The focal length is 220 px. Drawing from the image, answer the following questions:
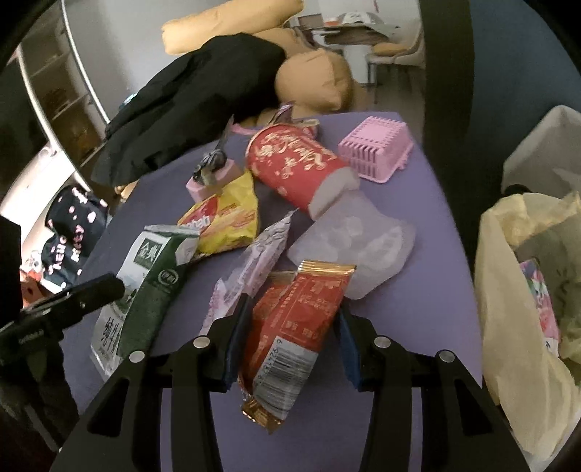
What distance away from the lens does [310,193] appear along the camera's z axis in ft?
0.489

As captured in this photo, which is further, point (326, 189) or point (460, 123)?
point (460, 123)

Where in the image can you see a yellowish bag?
(526, 320)

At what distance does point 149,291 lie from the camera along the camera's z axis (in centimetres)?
15.4

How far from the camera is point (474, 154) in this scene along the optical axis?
0.248 meters

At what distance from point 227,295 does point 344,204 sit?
108 millimetres

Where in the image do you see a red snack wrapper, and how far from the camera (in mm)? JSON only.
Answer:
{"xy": [294, 326], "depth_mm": 92}

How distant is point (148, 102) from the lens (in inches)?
18.92

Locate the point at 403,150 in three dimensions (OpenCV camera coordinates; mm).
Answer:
(119, -98, 201)

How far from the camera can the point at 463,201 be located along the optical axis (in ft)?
1.043

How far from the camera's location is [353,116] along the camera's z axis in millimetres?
303

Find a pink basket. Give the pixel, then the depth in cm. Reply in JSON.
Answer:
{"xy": [377, 149], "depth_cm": 18.0}

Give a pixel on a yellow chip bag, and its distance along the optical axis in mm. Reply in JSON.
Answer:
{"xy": [225, 221], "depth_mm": 202}

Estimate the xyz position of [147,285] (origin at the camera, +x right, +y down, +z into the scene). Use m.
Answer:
(-0.118, 0.034, 0.154)

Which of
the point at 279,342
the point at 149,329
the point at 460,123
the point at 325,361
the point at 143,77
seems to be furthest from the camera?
the point at 143,77

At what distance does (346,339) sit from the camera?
8.5cm

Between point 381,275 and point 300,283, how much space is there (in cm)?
6.1

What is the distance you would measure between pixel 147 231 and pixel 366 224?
19.5cm

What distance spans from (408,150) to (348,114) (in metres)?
0.156

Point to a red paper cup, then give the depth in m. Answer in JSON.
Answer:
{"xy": [290, 170], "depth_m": 0.157}

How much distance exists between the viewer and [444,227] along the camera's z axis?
0.483 ft

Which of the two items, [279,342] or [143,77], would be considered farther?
[143,77]
